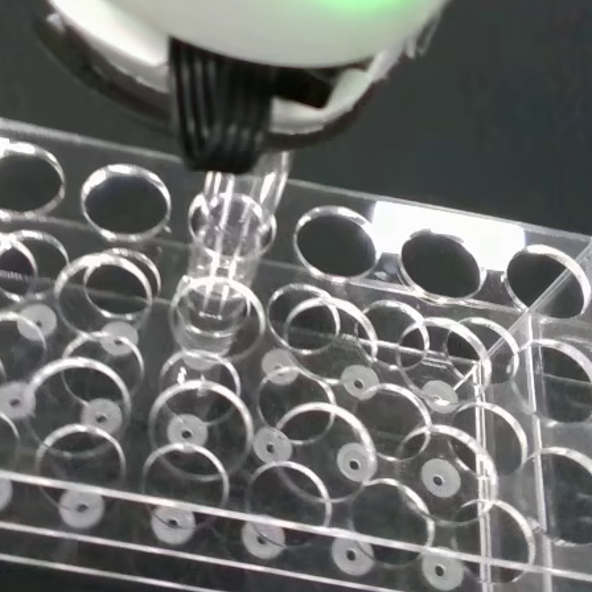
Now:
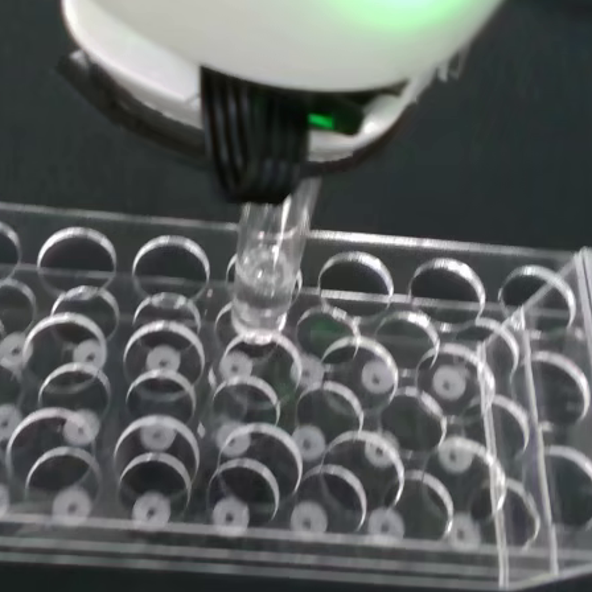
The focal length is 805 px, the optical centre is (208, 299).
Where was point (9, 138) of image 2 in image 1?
out of view
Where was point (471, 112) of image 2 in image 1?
[452, 72]
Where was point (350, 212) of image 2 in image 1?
[332, 160]
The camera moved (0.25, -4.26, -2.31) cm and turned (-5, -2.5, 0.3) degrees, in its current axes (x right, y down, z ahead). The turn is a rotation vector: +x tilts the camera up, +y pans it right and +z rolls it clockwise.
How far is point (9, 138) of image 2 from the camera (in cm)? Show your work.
In image 1: out of view, so can't triangulate
Depth by eye ~ 30.8 cm
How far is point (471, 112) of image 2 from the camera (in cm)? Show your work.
In image 1: (452, 72)
Lens distortion: small
Corrected for the turn = (452, 72) rotated by (5, 2.5, -0.3) degrees = (497, -11)
Shift in y = -11 - 112 = -123 px
Pixels from centre = -11 - 299 = -310 px
Depth = (focal length * move down - pixels from centre * move ahead) / shift = (805 * (-4.26) - (-310) * (-2.31)) / (-123) = (-3429.3 - 716.1) / (-123) = -4145.4 / (-123) = 33.7 cm
